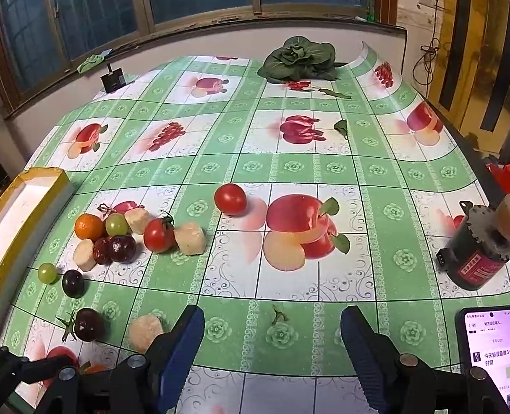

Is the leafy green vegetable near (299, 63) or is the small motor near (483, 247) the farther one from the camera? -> the leafy green vegetable
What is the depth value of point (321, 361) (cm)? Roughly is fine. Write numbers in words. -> fifteen centimetres
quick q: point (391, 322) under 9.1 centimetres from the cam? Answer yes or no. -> no
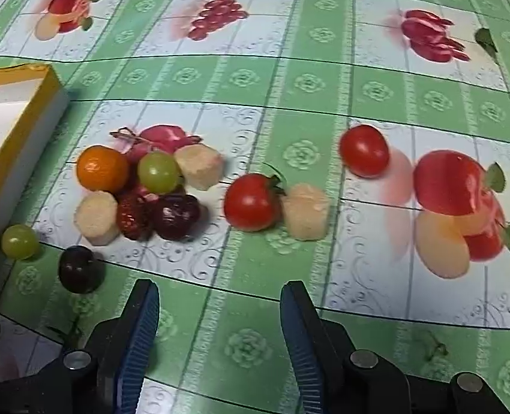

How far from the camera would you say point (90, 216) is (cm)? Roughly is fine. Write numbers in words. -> twenty-one centimetres
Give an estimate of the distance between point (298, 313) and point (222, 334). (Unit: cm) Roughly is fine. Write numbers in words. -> nine centimetres
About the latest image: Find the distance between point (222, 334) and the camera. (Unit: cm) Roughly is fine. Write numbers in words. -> eighteen centimetres
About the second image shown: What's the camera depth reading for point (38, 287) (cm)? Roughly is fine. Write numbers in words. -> twenty centimetres
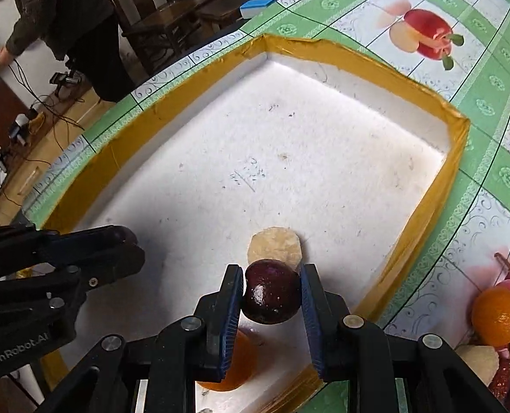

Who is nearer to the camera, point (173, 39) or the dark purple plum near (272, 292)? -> the dark purple plum near (272, 292)
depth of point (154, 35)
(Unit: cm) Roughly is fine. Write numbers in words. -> one hundred nine centimetres
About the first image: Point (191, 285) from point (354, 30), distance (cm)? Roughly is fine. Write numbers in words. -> one hundred forty-one centimetres
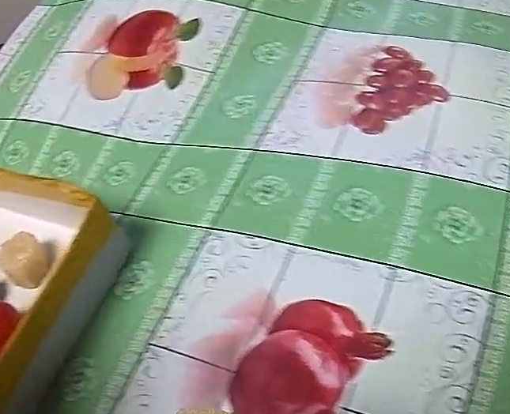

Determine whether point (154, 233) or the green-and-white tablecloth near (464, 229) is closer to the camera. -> the green-and-white tablecloth near (464, 229)
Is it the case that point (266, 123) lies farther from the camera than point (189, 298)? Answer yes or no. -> yes
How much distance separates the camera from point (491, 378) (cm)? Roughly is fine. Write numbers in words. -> seventeen centimetres
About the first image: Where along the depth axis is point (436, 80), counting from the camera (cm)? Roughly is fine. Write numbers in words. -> one hundred eight centimetres
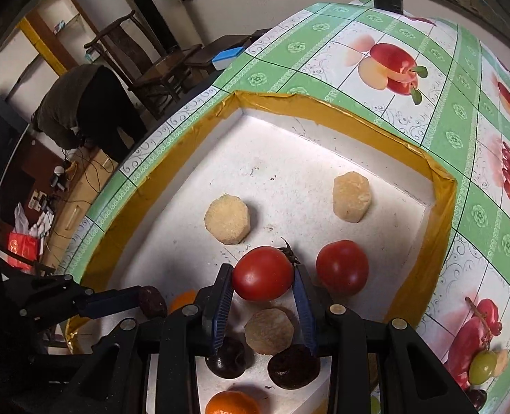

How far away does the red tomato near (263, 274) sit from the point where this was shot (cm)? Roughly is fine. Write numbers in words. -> ten centimetres
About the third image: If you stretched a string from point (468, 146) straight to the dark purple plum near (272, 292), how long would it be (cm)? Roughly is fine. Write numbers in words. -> nineteen centimetres
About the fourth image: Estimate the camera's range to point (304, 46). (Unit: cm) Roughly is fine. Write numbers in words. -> thirty-four centimetres
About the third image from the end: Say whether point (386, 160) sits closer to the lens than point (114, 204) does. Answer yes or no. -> yes
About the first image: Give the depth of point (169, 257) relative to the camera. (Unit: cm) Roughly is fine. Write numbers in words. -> twenty-three centimetres
